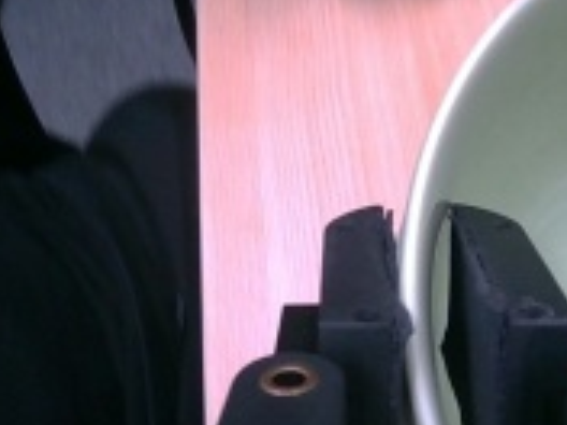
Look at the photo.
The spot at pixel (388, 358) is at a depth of 72 millimetres.
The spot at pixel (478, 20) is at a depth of 252 millimetres.
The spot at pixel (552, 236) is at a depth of 158 millimetres.
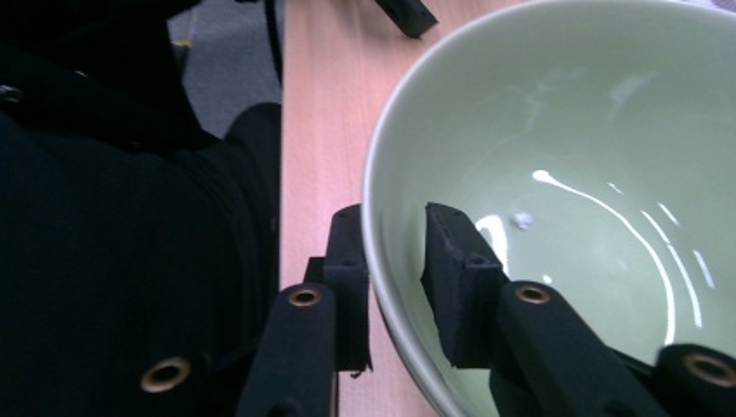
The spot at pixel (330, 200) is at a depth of 214 millimetres.
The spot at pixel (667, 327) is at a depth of 127 millimetres.
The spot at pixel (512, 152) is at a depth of 150 millimetres.
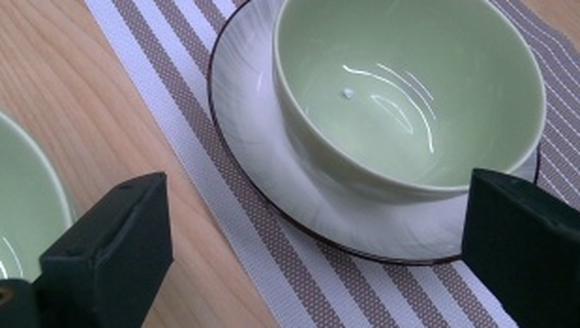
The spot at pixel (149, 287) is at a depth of 80 millimetres.
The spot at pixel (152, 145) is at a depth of 210 millimetres.
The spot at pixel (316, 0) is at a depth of 197 millimetres.
